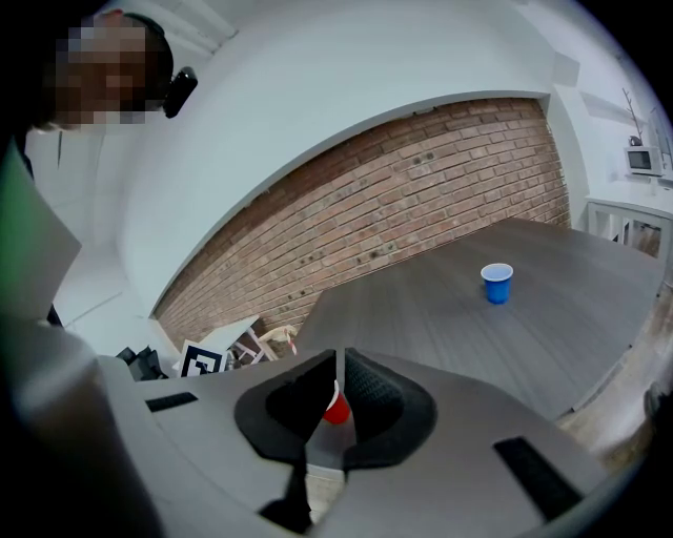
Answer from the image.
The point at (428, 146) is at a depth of 618 millimetres.
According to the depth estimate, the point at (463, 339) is 284 millimetres from the camera.
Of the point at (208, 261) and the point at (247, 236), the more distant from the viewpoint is the point at (208, 261).
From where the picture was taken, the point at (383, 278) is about 759 millimetres away.
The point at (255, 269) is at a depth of 1079 millimetres.
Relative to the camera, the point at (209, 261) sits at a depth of 1160 millimetres.
